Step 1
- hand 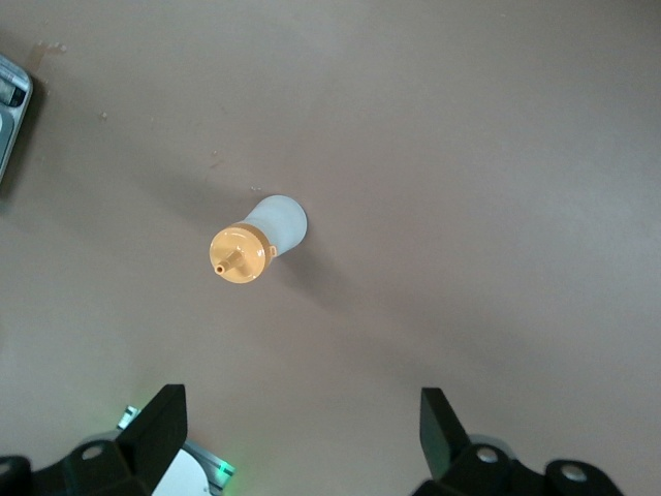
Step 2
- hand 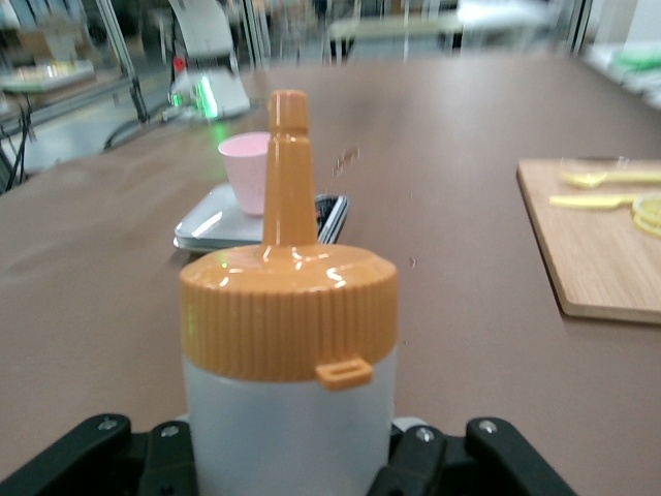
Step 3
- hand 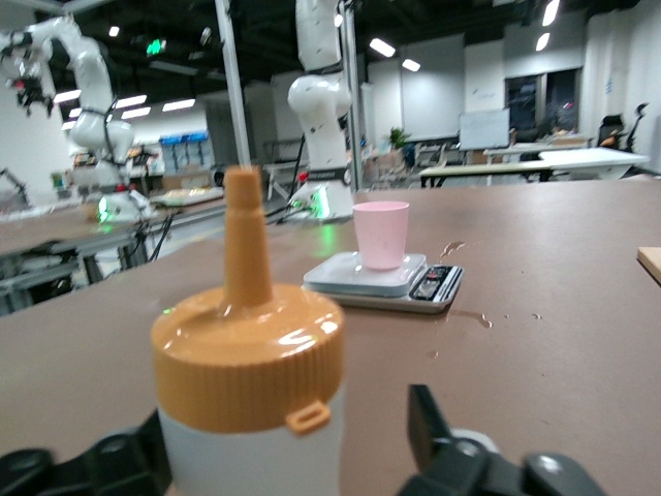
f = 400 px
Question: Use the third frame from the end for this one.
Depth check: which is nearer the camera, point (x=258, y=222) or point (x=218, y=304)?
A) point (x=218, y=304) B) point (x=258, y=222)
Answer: B

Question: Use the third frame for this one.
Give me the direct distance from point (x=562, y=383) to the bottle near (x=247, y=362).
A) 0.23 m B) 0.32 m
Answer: B

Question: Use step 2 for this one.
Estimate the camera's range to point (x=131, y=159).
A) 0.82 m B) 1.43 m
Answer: A

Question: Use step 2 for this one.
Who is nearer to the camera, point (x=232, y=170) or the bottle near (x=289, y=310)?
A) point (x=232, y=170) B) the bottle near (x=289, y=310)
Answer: B

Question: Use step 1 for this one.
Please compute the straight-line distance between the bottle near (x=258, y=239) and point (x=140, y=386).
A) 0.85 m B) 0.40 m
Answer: B

